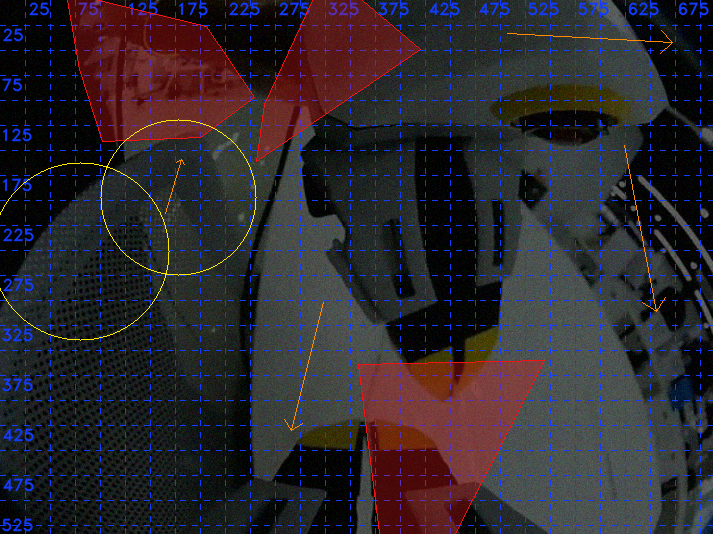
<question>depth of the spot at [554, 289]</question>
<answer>23 in</answer>
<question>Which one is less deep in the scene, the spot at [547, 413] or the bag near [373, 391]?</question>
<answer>the bag near [373, 391]</answer>
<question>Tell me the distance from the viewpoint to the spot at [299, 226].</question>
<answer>14 in</answer>
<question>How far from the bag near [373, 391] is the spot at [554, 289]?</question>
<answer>25 in</answer>
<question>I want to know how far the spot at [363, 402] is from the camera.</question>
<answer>8 in</answer>
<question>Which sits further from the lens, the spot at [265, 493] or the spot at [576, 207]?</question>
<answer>the spot at [576, 207]</answer>
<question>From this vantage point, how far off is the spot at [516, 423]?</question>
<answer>9 in</answer>
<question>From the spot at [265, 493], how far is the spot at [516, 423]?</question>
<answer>13 in</answer>
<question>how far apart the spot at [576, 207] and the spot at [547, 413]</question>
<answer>100 in</answer>
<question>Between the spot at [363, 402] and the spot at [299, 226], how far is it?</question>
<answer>10 in</answer>
